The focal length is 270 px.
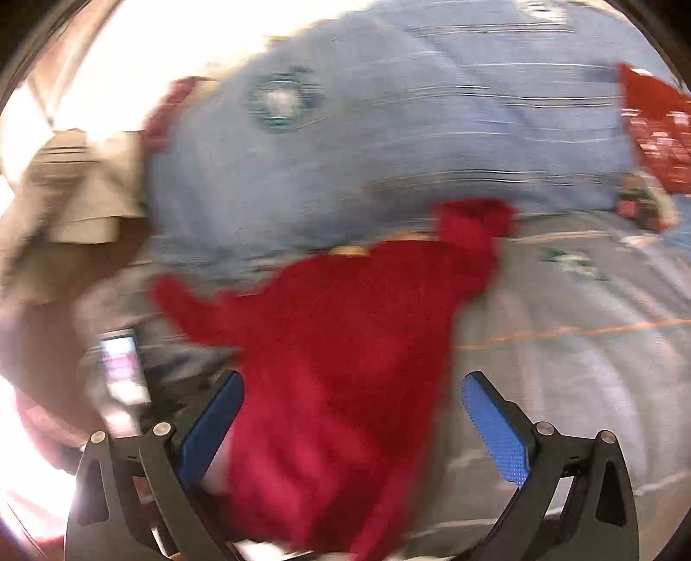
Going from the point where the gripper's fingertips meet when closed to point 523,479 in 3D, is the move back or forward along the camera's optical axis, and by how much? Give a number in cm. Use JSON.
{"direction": "back", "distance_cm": 7.9}

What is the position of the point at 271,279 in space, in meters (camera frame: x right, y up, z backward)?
(-0.159, 0.031, -0.520)

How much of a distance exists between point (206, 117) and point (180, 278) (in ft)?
1.343

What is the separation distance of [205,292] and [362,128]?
0.526 metres

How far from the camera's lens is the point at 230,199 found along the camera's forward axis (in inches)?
20.86

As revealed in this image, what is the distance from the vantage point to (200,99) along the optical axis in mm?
420

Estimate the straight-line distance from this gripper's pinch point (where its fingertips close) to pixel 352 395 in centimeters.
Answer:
18.9

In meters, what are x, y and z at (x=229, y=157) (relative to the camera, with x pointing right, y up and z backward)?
(-0.264, 0.300, -0.480)

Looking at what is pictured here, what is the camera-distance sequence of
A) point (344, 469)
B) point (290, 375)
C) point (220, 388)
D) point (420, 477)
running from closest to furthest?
point (220, 388)
point (420, 477)
point (344, 469)
point (290, 375)

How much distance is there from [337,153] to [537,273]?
387 mm

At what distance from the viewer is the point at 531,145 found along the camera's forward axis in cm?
31.6

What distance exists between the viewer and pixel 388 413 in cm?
26.8

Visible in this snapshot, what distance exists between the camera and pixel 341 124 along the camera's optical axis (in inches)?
15.98

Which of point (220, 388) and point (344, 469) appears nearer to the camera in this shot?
point (220, 388)

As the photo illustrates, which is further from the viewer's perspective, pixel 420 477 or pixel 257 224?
pixel 257 224

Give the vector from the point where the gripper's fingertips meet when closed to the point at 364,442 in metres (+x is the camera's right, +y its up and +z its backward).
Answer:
(0.014, -0.124, -0.128)

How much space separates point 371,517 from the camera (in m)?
0.205

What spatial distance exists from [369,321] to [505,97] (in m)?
0.433

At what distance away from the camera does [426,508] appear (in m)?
0.196

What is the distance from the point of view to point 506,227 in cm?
37.5

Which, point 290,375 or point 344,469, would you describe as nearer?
point 344,469

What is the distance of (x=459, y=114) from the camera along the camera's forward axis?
1.112ft

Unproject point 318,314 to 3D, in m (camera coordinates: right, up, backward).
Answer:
(-0.050, -0.030, -0.404)

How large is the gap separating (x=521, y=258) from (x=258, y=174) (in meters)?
0.508

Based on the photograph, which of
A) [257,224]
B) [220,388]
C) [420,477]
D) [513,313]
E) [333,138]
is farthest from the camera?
[257,224]

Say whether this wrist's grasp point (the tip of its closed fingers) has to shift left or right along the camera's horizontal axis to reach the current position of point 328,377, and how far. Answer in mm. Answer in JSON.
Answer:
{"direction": "left", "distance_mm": 30}

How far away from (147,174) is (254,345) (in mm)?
620
